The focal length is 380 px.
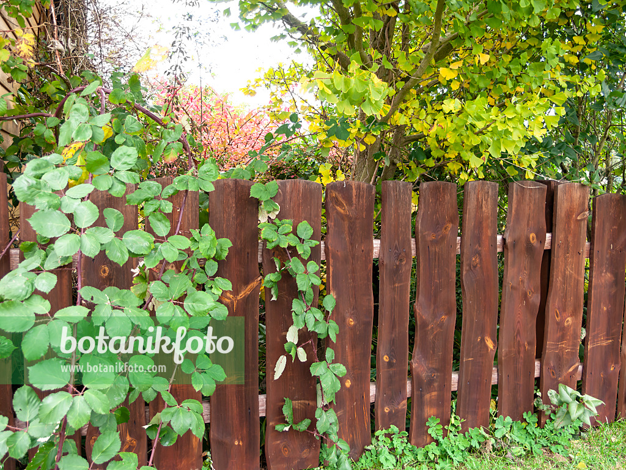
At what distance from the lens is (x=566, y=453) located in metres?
2.02

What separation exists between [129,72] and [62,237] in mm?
2496

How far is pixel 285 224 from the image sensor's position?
1.64 m

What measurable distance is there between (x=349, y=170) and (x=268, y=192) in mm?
1407

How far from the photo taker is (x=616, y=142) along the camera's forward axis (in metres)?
2.84

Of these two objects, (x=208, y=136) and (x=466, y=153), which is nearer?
(x=466, y=153)

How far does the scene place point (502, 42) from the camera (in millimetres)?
2287

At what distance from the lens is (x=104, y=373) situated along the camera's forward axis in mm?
1095

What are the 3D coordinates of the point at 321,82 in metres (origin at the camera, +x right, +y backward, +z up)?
(0.04, -1.52, 0.61)

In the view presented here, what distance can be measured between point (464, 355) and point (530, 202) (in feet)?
2.98

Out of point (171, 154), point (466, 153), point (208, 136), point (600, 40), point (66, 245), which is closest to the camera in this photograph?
point (66, 245)

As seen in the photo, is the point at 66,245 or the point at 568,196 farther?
the point at 568,196

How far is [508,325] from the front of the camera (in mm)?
2088

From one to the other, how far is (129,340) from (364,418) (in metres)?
1.17

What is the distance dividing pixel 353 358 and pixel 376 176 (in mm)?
1530

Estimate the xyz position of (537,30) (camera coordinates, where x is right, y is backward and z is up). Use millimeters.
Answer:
(1369, -2301, 1246)

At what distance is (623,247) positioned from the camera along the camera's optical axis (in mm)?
2264

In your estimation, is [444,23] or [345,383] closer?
[345,383]

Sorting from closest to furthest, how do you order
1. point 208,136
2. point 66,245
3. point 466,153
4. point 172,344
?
1. point 66,245
2. point 172,344
3. point 466,153
4. point 208,136

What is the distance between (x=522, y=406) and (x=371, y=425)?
87 cm

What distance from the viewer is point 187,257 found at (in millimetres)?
1497

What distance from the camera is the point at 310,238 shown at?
1739 millimetres

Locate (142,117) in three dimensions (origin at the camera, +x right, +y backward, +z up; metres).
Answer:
(-1.11, -2.46, 0.77)
